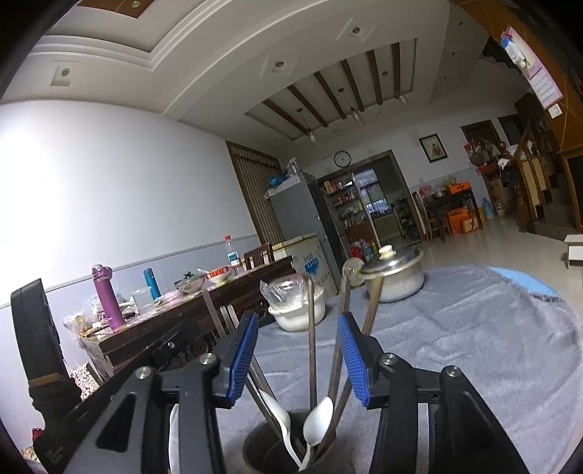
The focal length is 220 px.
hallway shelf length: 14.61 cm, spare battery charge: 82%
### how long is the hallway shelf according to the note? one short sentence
the hallway shelf is 14.61 cm long.

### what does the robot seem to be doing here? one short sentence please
it seems to be reaching for or placing utensils in a container on the table.

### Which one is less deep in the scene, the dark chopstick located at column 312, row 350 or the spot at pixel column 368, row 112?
The dark chopstick located at column 312, row 350, it seems.

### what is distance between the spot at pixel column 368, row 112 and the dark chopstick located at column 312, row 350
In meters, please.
I get 4.64 metres.

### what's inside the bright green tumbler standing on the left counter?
can't tell, and the tumbler is purple, not green

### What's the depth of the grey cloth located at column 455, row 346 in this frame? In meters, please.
Roughly 0.28 metres.

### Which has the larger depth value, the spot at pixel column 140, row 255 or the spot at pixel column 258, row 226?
The spot at pixel column 258, row 226 is more distant.

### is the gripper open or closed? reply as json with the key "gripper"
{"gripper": "open"}

